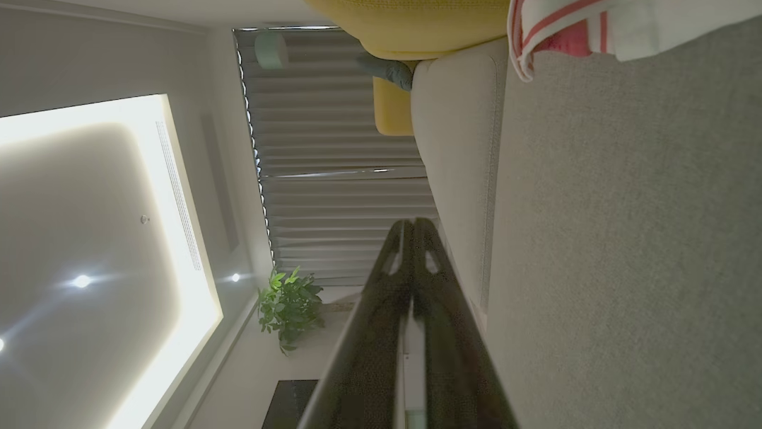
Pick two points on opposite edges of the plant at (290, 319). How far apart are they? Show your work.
Actual size ~ 75.2 cm
Opposite edges: (289, 276), (292, 350)
Apparent size = sqrt((292 - 289)**2 + (350 - 276)**2) = 74 px
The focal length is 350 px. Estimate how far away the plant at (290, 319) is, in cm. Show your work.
Distance from the camera = focal length * actual size / apparent size = 350 * 75.2 / 74 = 355.7 cm
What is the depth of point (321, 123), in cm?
375.9
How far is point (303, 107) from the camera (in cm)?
370.1
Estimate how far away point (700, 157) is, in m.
0.134
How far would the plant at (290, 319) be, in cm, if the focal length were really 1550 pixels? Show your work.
Distance from the camera = focal length * actual size / apparent size = 1550 * 75.2 / 74 = 1575.1 cm
